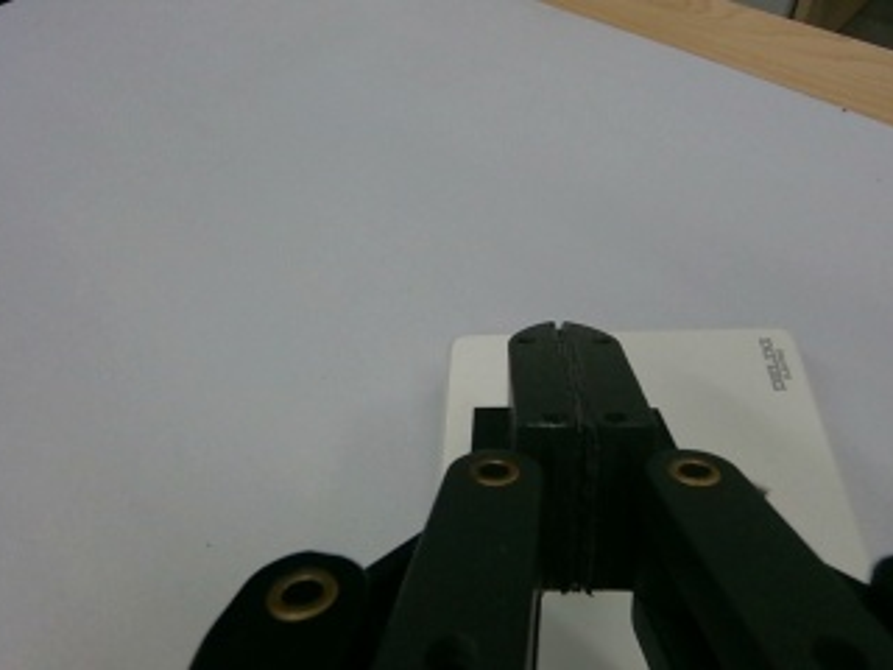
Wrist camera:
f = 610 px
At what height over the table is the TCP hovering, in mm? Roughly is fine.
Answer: Approximately 52 mm.
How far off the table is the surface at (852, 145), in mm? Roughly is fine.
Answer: Approximately 0 mm.
